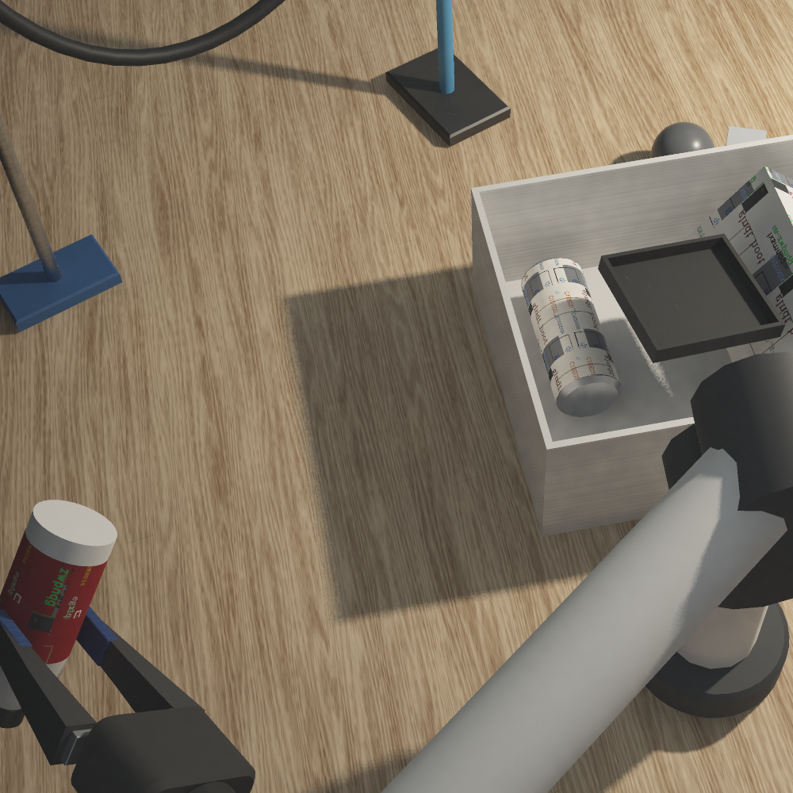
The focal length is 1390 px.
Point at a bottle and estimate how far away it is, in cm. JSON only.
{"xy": [53, 584], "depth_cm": 86.2}
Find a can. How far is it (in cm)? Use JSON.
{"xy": [570, 338], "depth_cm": 110.8}
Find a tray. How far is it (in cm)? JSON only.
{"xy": [690, 297], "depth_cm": 107.9}
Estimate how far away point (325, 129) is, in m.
1.35
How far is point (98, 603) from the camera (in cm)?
105.4
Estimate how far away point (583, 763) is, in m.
0.96
